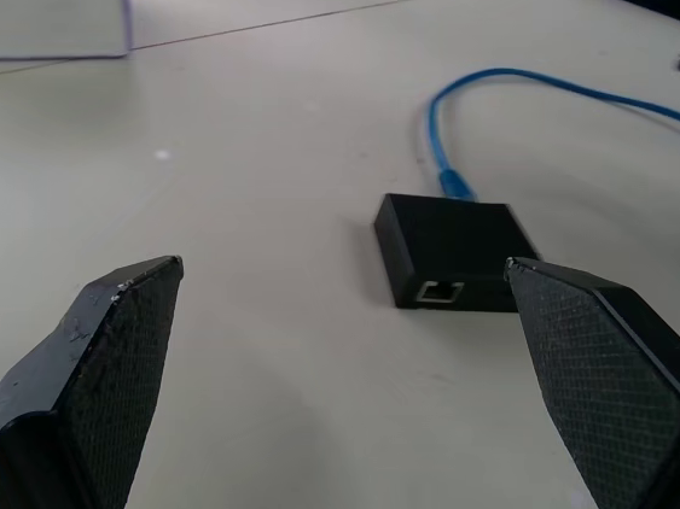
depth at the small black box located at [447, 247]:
17.0cm
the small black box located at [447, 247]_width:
5.8cm
